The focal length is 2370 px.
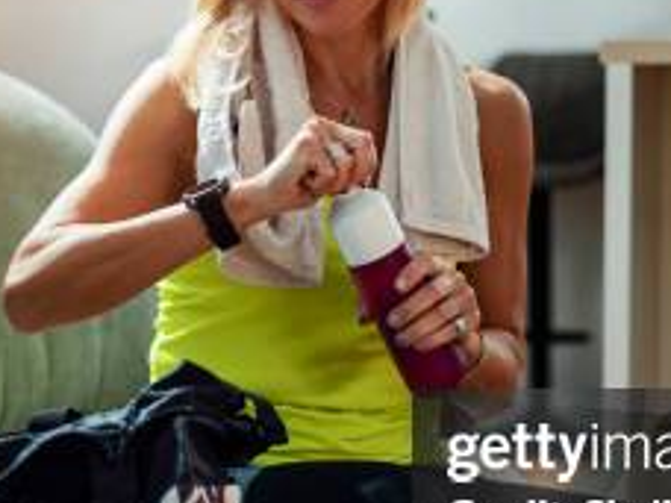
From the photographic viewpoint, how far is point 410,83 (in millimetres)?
2217

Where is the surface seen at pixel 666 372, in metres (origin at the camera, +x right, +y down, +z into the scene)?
(0.51, 0.19, 3.69)

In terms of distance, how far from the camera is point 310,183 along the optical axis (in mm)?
1903

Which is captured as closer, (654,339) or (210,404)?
(210,404)

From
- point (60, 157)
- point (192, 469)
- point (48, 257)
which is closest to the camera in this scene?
point (192, 469)

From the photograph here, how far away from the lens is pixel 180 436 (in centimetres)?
169

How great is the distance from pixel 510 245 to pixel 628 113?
1.26 m

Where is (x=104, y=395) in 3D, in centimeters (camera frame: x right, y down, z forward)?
(-25, 16, 255)

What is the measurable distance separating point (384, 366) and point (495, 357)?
0.11m

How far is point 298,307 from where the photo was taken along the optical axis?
2.11 metres

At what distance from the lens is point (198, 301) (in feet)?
7.01

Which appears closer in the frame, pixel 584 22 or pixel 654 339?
pixel 654 339

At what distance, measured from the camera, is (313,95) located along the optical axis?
2.23 m

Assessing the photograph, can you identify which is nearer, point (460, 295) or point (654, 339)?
point (460, 295)

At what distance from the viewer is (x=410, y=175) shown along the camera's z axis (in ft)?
7.15

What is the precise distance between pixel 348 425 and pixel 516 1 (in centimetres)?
376

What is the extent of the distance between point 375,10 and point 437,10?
355cm

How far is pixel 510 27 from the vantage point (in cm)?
574

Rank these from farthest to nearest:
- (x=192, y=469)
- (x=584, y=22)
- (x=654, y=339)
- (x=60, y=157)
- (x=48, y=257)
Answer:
(x=584, y=22) > (x=654, y=339) > (x=60, y=157) > (x=48, y=257) > (x=192, y=469)

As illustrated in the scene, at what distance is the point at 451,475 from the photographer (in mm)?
2000

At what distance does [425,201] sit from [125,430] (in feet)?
1.83

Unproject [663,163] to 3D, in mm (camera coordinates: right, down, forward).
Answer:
(505, -136, 3669)

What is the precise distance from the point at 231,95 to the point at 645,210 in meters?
1.57
